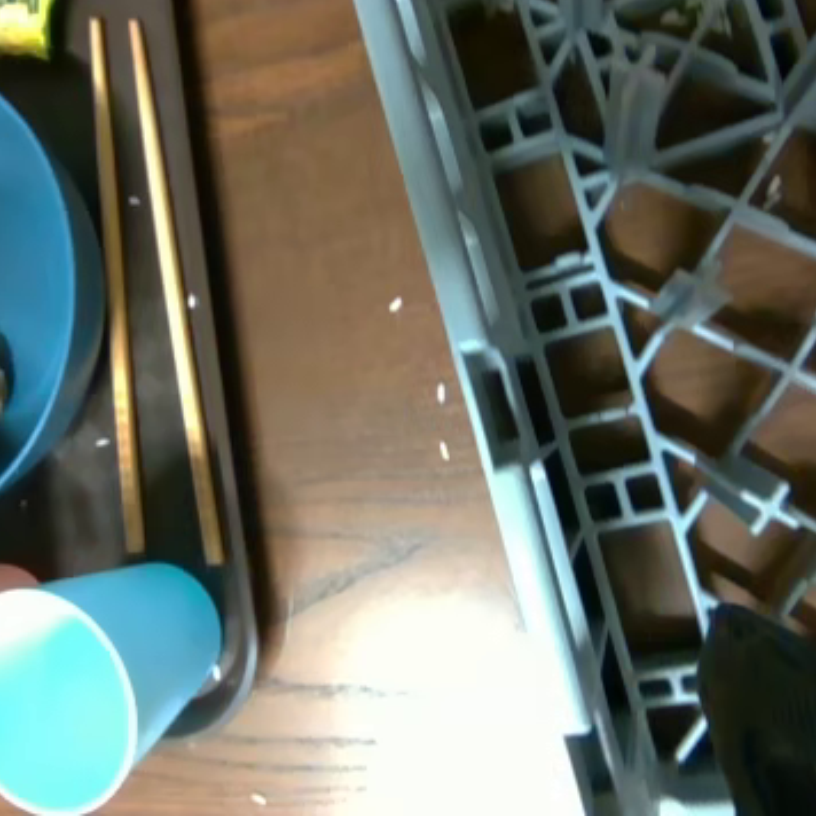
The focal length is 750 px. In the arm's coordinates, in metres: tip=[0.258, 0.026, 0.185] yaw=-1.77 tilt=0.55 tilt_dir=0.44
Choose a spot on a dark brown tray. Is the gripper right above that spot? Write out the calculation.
Dark brown tray: pixel (46, 528)
Going straight down, the gripper lands at: (507, 497)
Error right in the picture: about -0.211 m
Error up in the picture: about -0.025 m
Picture right, in the arm's axes = (cos(yaw), sin(yaw)) = (cos(-1.77), sin(-1.77)) = (-0.198, -0.980)
Picture up, in the arm's axes = (-sin(yaw), cos(yaw)) = (0.980, -0.198)
Move = error right * picture right + error up * picture up = -0.211 * (-0.198, -0.980) + (-0.025) * (0.980, -0.198) = (0.017, 0.212) m
New position = tip + move = (0.258, 0.026) + (0.017, 0.212) = (0.275, 0.238) m
Length of the move = sqrt(0.017^2 + 0.212^2) = 0.213 m
Lined up (within 0.02 m)? 0.213 >= 0.02, so no
